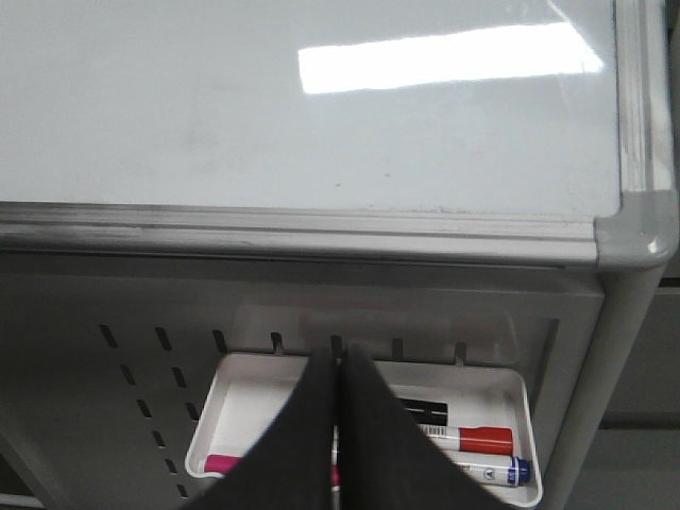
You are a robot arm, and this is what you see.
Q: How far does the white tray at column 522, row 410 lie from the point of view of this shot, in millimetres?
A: 320
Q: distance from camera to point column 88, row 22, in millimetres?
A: 256
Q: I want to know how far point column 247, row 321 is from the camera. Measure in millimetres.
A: 339
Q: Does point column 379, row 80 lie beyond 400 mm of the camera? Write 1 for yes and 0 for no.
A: 0
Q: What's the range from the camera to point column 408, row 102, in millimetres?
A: 234
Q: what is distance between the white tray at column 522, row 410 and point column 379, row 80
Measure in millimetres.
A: 216
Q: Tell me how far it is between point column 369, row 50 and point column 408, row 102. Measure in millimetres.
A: 31
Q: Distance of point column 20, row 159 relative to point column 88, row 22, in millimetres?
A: 74
